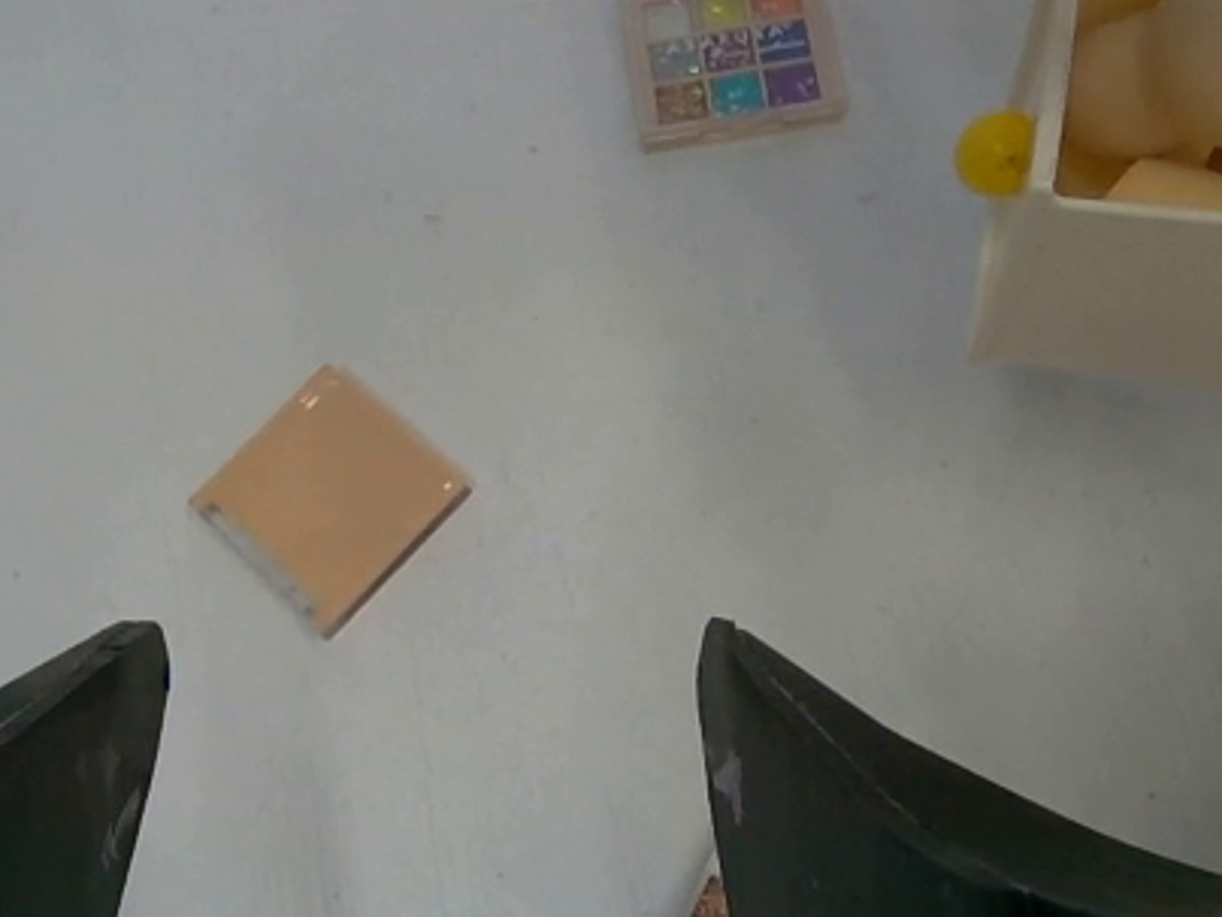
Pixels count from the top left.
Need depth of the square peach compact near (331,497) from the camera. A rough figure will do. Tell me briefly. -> In this image, the depth of the square peach compact near (331,497) is roughly 39cm.
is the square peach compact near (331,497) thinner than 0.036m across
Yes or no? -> No
